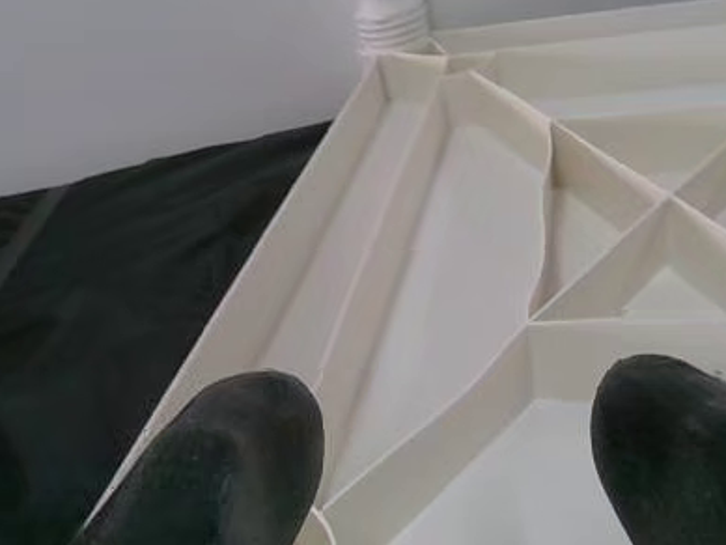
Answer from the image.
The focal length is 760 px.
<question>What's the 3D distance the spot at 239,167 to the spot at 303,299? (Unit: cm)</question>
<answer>Somewhere around 22.0 cm.</answer>
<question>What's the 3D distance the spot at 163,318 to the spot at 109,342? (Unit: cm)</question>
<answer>Somewhere around 2.9 cm.</answer>
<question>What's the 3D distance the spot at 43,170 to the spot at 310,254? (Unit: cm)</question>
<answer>Somewhere around 29.3 cm.</answer>
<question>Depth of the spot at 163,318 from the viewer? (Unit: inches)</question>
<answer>15.2 in.</answer>
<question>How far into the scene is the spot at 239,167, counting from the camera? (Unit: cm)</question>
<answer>It's 52.5 cm away.</answer>
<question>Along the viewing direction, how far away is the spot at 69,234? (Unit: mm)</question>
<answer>512 mm or so.</answer>
